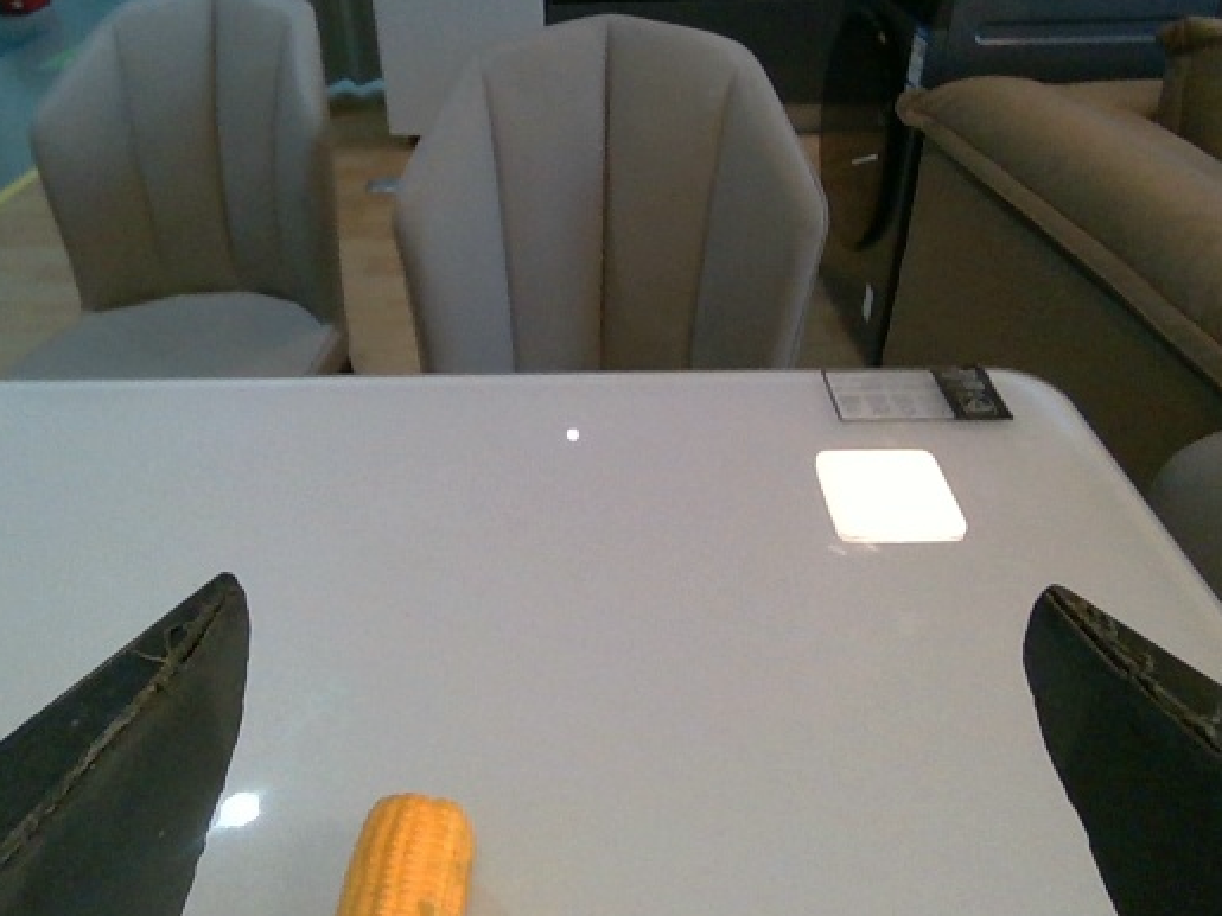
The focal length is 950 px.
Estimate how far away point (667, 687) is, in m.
0.532
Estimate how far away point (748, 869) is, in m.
0.435
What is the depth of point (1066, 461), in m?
0.709
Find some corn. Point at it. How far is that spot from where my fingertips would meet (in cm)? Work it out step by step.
Where the fingertips would meet: at (632, 615), depth: about 10.0 cm
Corn: at (404, 881), depth: about 36.5 cm
Forward = object depth - fingertip depth = 36.5 - 10.0 = 26.5 cm
Right of the fingertips: about -6.8 cm
Down from the fingertips: about 16.4 cm
Distance = sqrt(forward^2 + right^2 + down^2) = sqrt(26.5^2 + (-6.8)^2 + 16.4^2) = 31.9 cm
